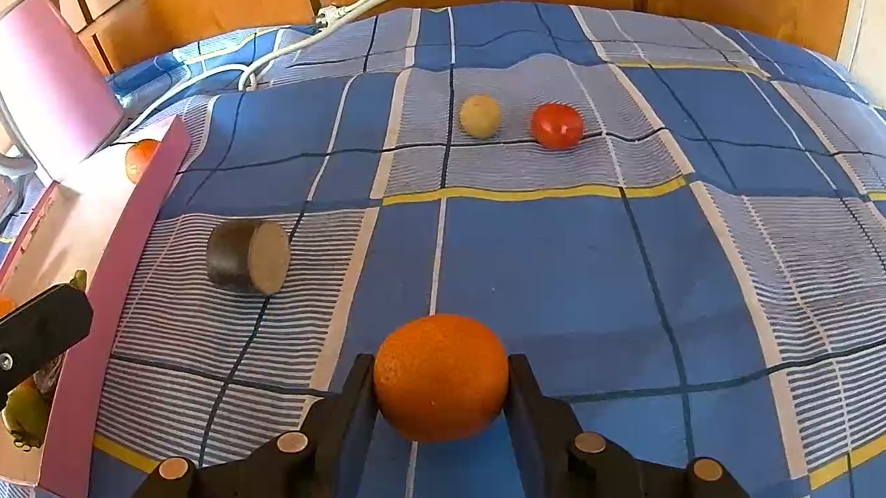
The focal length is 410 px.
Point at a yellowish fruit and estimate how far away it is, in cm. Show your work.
Pixel: (479, 115)
Endpoints: (457, 117), (500, 117)
Apparent size = 500 - 457 = 43 px
Real size ~ 2.6 cm
Depth = focal length * real size / apparent size = 410 * 2.6 / 43 = 24.8 cm
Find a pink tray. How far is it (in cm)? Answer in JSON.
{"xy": [111, 298], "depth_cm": 17.2}
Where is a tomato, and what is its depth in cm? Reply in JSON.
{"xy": [556, 125], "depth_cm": 20.9}
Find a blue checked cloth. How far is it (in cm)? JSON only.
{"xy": [745, 257], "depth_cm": 14.6}
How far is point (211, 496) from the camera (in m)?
0.062
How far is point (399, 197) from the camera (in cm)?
21.0
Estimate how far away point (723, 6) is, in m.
0.346
